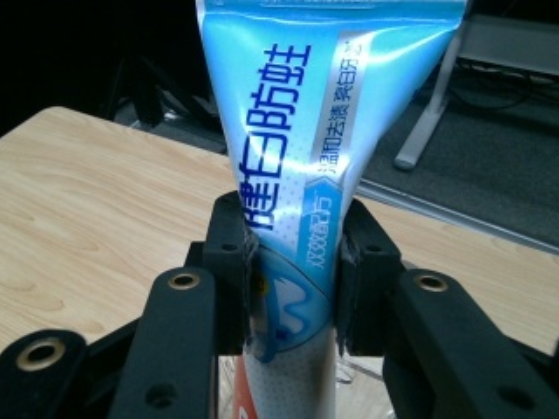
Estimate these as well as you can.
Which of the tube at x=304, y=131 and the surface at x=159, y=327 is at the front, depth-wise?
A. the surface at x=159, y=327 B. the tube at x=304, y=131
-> A.
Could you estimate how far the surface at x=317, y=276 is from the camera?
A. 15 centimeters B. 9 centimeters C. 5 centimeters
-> B.
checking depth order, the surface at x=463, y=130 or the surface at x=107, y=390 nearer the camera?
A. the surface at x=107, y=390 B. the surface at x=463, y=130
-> A.
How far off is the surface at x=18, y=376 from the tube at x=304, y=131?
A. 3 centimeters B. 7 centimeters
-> B.
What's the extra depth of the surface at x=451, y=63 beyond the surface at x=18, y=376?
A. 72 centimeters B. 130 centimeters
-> B.
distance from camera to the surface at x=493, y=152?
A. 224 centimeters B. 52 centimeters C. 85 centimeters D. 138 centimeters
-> D.
